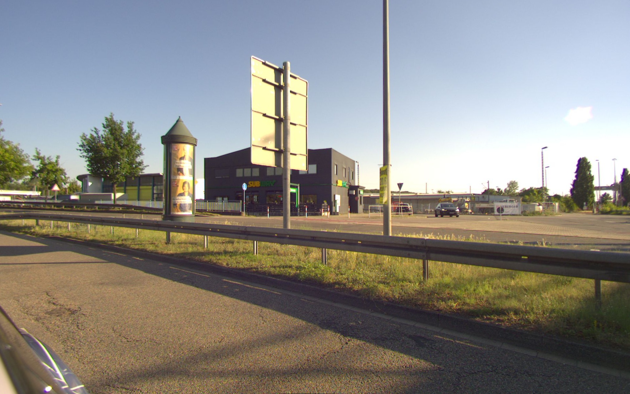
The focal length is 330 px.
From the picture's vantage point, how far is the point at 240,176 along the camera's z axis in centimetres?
4156

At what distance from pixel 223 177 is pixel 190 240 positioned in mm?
32895

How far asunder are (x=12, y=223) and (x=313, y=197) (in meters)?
31.4

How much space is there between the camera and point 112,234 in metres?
12.4

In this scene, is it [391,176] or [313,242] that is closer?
[313,242]

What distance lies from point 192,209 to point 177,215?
2.77 ft

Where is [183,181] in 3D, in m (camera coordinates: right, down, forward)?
(-6.21, -0.70, 16.08)

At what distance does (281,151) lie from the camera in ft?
33.2

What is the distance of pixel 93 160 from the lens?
3356 cm

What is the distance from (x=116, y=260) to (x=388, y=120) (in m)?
7.57

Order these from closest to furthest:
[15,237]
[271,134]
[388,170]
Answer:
1. [388,170]
2. [271,134]
3. [15,237]

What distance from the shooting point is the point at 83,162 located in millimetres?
33947

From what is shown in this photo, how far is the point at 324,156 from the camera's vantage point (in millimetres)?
36947

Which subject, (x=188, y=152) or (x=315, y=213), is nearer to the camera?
(x=188, y=152)

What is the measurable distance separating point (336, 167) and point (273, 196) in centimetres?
1101

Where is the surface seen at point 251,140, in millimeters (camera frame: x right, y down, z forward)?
(-1640, -1508, 9233)

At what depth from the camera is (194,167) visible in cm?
1684

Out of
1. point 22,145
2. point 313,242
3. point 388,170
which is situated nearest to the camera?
point 313,242

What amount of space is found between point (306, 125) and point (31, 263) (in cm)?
845

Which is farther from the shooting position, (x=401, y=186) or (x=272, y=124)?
(x=401, y=186)

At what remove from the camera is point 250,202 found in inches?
1600

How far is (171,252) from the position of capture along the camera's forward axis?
8519 mm

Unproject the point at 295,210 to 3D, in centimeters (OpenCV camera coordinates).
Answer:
(-154, 157, 3505)
